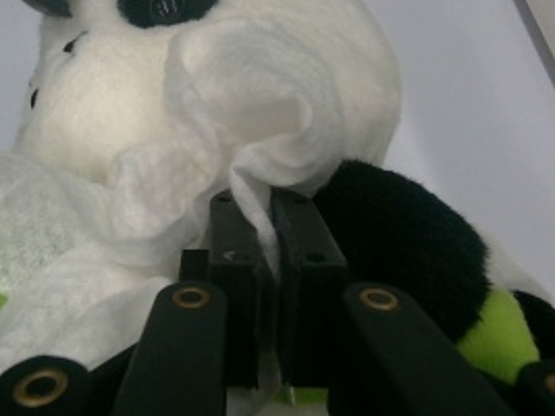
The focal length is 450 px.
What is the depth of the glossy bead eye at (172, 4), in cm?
14.1
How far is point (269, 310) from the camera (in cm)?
9.0
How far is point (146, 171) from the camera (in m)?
0.108
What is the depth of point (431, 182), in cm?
22.5
